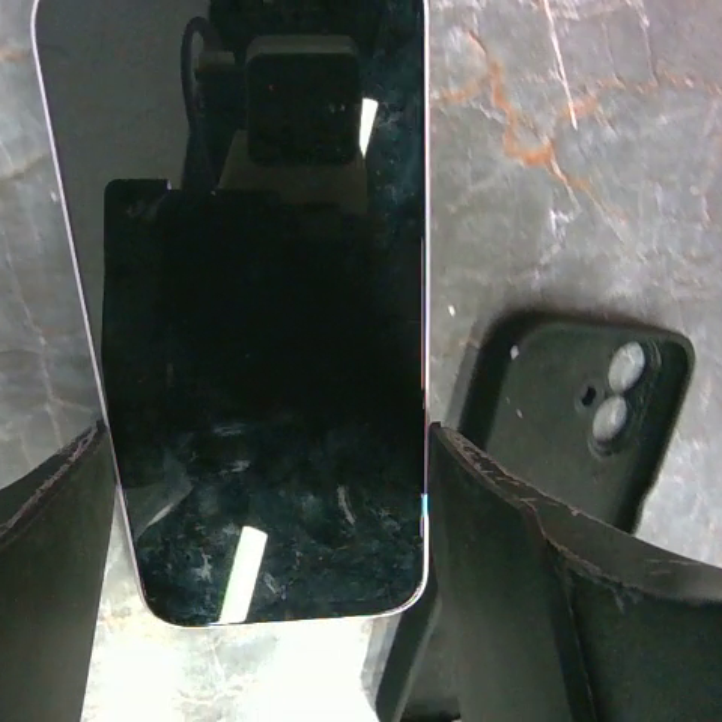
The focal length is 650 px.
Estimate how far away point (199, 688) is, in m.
0.188
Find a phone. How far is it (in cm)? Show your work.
Position in the image: (236, 109)
Edge pixels: (86, 313), (424, 308)
Apparent span = √((424 − 86)² + (313 − 308)²) = 338 px
Real span ≈ 7.0 cm
Depth = focal length × real span ÷ apparent span = 650 × 7.0 ÷ 338 = 13.5 cm
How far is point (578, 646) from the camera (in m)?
0.074
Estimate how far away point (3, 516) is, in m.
0.093
